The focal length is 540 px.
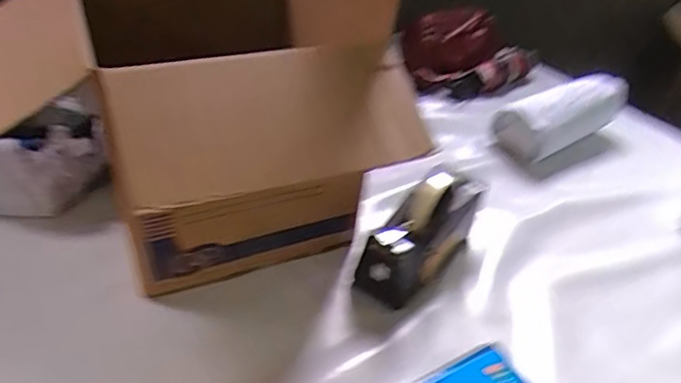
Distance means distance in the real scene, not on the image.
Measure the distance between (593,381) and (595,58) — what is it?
4.700 feet

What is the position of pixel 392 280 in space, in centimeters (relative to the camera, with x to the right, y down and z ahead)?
(6.0, 10.4, 63.0)

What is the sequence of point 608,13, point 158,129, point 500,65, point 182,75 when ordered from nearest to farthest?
point 182,75 → point 158,129 → point 500,65 → point 608,13

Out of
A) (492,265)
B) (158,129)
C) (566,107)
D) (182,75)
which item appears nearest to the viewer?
(182,75)

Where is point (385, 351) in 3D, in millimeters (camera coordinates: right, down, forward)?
(51, 180, 607)

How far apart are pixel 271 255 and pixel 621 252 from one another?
491 mm

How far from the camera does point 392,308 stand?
2.125 ft

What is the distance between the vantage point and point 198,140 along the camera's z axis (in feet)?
2.052

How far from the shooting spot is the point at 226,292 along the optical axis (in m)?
0.660

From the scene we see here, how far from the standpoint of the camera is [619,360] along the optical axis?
61.8 centimetres

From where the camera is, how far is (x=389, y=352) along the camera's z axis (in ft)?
1.994

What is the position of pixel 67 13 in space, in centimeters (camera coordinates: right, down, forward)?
(-28.8, -18.7, 56.8)

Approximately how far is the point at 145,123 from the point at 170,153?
3.14 inches

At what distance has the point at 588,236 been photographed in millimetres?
787

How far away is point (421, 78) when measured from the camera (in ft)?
3.442

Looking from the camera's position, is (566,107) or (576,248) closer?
(576,248)

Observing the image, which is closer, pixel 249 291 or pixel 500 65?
pixel 249 291

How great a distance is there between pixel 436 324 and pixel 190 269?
300 mm

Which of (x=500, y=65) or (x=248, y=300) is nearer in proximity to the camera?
(x=248, y=300)

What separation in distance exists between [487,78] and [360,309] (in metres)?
0.632

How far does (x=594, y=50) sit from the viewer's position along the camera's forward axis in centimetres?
172.6

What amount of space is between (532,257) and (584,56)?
1213 mm

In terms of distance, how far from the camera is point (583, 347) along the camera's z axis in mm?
626
